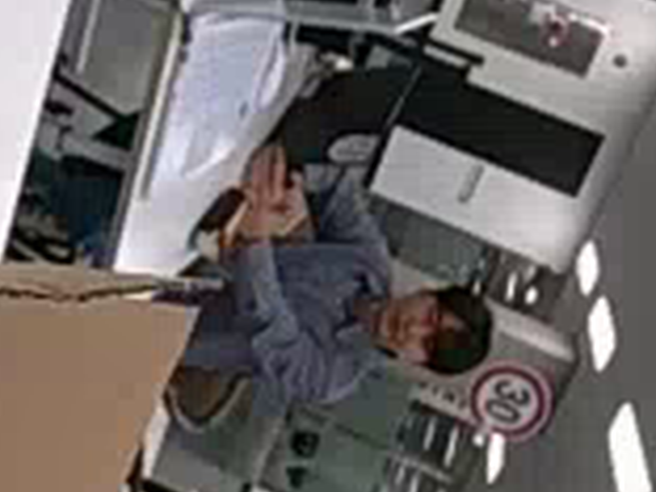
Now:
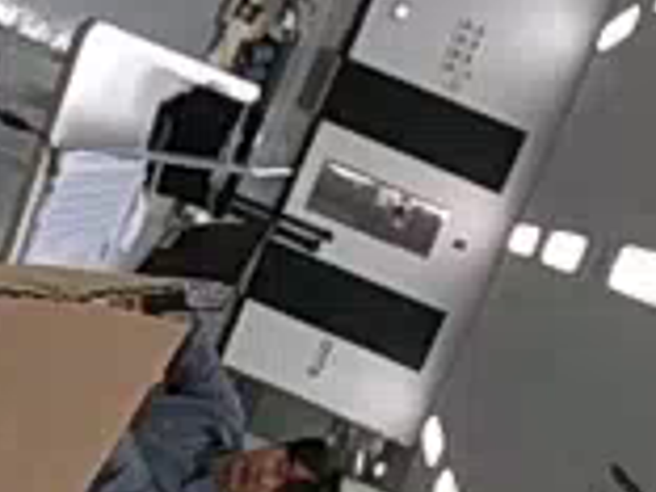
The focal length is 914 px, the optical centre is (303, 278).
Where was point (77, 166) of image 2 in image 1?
[211, 28]
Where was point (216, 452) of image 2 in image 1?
[365, 298]
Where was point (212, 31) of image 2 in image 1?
out of view
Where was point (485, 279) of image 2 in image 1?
[648, 98]
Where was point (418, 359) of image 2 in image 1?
[573, 184]
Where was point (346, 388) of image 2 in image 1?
[497, 215]
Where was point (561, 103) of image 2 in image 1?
out of view
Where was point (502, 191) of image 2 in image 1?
out of view
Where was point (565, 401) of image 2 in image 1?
out of view
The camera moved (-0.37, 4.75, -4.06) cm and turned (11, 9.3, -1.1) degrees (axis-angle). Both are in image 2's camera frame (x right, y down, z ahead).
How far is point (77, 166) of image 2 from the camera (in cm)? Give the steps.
Same point in image 1: (211, 28)
Lens distortion: small
With the camera's turn undone = (211, 28) rotated by (-11, -9.3, 1.1) degrees = (66, 202)
Shift in y = 202 - 166 = 36 px
Pixels from centre = 202 - 278 = -76 px
Depth = (focal length × move down - pixels from centre × move ahead) / shift = (914 × 4.75 - (-76) × (-4.06)) / 36 = (4341.5 - 308.56) / 36 = 4032.94 / 36 = 112.0 cm
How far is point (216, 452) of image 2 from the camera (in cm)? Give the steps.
Same point in image 1: (365, 298)
Lens distortion: small
With the camera's turn undone = (365, 298) rotated by (-11, -9.3, 1.1) degrees = (213, 477)
Shift in y = 477 - 452 = 25 px
Pixels from centre = 477 - 278 = 199 px
Depth = (focal length × move down - pixels from centre × move ahead) / shift = (914 × 4.75 - 199 × (-4.06)) / 25 = (4341.5 - (-807.94)) / 25 = 5149.44 / 25 = 206.0 cm
